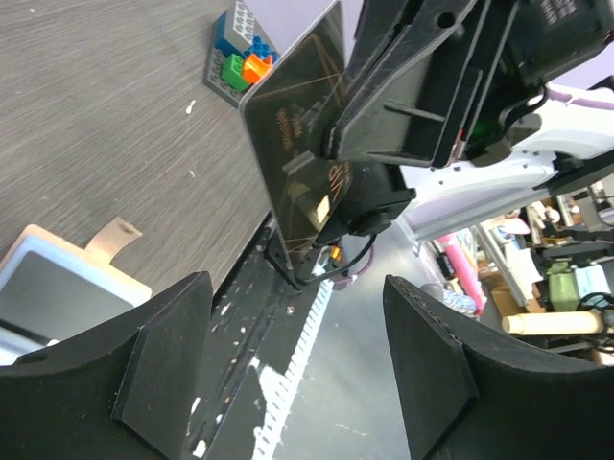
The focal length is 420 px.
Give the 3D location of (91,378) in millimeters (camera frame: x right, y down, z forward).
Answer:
(-34, 24, 65)

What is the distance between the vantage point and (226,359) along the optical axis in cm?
38.3

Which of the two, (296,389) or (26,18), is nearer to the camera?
(26,18)

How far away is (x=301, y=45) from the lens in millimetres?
119

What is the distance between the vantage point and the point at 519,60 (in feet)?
0.830

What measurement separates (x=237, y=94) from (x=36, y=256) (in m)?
0.328

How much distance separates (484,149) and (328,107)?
0.718ft

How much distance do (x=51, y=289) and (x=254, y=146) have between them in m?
0.238

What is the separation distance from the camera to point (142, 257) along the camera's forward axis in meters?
0.352

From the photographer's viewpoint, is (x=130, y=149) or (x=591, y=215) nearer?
(x=130, y=149)

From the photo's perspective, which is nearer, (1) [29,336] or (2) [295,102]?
(2) [295,102]

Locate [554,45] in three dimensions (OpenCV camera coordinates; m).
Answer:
(0.144, -0.108, 0.242)

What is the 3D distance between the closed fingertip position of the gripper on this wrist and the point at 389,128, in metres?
0.082

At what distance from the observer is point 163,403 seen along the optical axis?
3.91 inches

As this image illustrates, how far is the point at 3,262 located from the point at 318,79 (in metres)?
0.253

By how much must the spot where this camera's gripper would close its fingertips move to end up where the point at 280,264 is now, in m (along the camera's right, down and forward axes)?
(-0.026, 0.022, 0.335)

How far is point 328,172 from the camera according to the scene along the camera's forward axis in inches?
6.39

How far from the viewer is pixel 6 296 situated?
257mm

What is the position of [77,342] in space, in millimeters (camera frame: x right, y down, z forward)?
(-47, 23, 83)

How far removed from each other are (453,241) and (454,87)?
77.6cm

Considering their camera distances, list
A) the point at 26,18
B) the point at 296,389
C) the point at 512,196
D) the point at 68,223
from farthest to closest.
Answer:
1. the point at 512,196
2. the point at 296,389
3. the point at 26,18
4. the point at 68,223

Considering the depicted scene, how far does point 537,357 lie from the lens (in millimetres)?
72

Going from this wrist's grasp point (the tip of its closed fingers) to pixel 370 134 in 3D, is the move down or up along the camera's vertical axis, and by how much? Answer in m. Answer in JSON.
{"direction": "up", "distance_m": 0.057}

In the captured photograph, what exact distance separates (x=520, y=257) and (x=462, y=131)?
1.326m

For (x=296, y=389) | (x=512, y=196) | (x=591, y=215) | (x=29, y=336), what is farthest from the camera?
(x=591, y=215)

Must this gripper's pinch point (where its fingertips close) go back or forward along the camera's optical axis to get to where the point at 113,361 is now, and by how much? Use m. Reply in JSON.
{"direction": "back", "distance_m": 0.076}

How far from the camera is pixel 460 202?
80.4cm
